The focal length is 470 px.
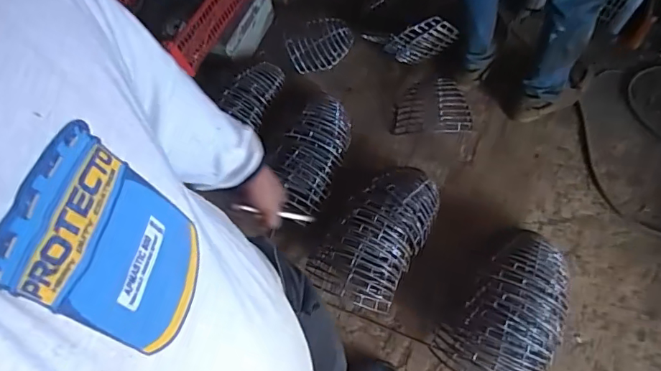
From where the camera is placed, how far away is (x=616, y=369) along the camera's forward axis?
120.3cm

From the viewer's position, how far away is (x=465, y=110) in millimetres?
1460

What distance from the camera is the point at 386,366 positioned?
4.008 feet

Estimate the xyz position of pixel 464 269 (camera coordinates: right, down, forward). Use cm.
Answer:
(43.2, 27.0, 150.4)

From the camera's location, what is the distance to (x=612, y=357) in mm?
1220

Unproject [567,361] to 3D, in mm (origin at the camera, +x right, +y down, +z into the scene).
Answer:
(620, 459, 1212)

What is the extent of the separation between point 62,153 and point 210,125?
1.070 ft

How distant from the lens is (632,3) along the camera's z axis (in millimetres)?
1491

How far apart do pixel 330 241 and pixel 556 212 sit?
0.686m

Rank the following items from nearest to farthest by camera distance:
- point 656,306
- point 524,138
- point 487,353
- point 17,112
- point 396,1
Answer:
point 17,112, point 487,353, point 656,306, point 524,138, point 396,1

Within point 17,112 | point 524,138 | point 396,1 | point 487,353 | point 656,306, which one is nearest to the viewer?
point 17,112

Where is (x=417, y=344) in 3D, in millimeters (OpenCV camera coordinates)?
(234, 424, 1252)

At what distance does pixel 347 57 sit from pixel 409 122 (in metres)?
0.360

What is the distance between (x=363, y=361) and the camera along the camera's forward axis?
1.215 meters

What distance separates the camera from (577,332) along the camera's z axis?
4.091ft

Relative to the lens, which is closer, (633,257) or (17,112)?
(17,112)

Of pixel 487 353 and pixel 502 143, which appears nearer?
pixel 487 353

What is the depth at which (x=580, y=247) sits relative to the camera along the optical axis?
1.330 m

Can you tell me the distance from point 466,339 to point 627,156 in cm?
80.6

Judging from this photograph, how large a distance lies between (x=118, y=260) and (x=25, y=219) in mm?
44

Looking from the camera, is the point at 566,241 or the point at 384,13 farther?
the point at 384,13

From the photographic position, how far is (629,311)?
4.170 ft

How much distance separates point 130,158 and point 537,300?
1112mm
